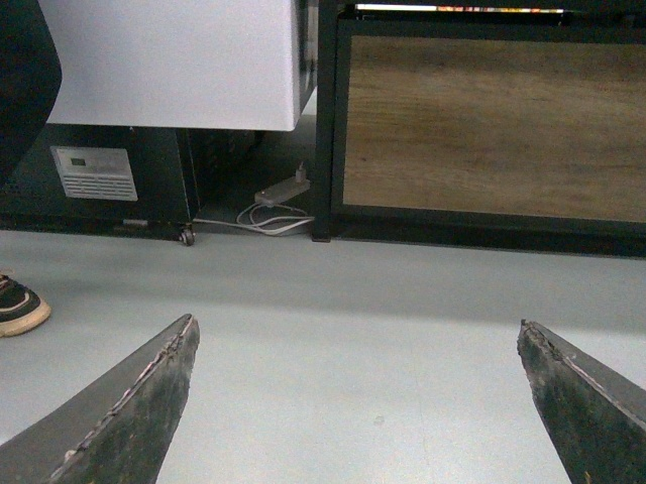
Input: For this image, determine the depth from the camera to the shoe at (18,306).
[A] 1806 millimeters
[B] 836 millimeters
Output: B
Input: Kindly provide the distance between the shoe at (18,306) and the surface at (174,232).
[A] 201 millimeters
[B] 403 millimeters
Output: B
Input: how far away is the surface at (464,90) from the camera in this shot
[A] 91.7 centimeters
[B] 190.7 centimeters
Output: A
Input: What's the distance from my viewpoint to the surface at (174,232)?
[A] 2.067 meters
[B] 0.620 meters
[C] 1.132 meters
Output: C
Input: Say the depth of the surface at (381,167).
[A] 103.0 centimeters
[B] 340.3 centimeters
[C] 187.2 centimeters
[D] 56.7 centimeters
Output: A
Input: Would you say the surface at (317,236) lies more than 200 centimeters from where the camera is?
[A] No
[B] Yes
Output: A
